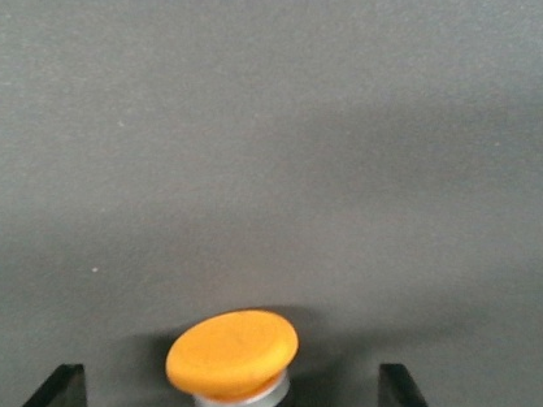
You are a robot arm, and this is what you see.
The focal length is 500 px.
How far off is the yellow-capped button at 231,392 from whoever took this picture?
0.139 metres

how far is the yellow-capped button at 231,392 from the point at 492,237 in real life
0.093 metres

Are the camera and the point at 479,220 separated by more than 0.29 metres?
No

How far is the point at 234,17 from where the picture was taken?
0.147 metres

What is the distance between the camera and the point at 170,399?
0.171 metres

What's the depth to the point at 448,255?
0.161 metres

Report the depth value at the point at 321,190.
0.157 metres

